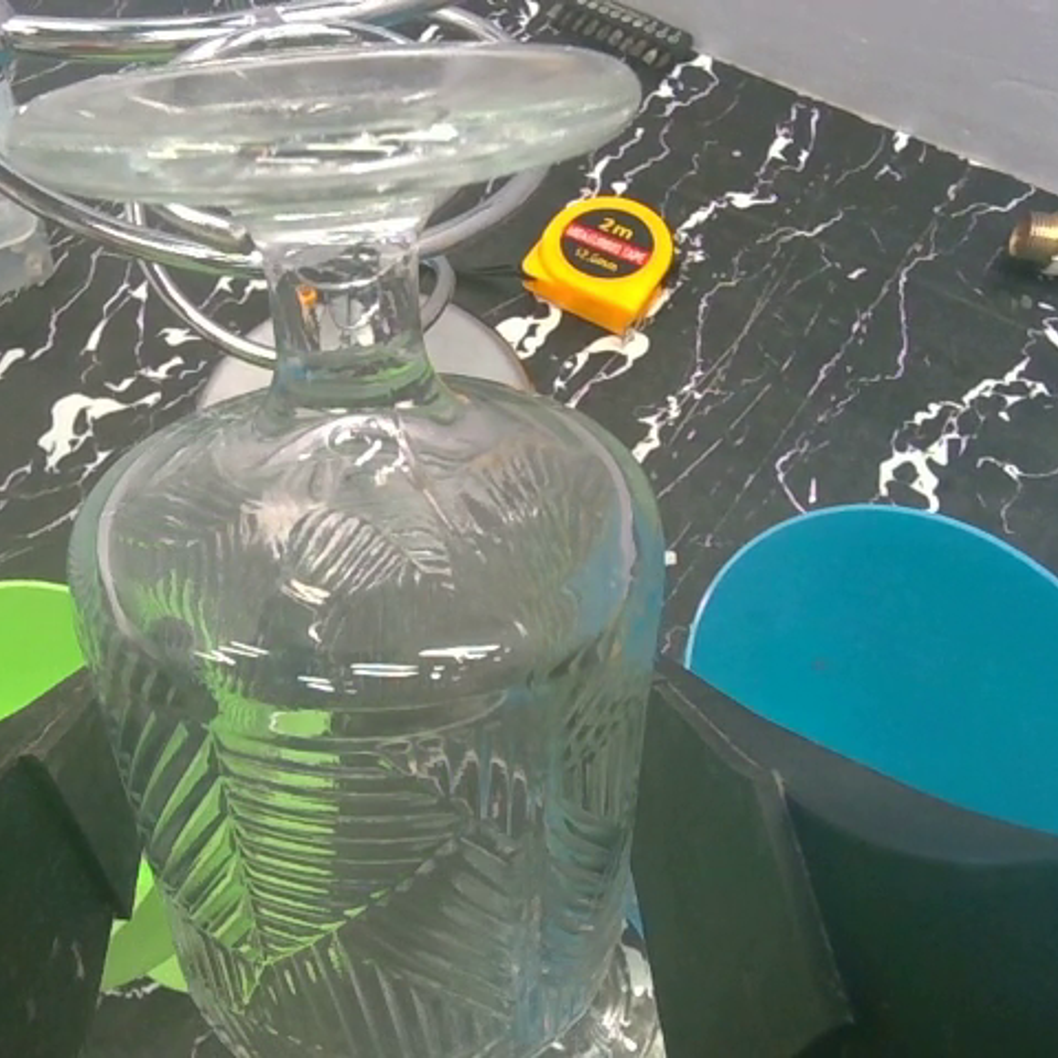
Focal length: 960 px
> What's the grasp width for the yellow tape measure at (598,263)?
Around 5.7 cm across.
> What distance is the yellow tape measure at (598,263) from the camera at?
I'd say 40.9 cm.
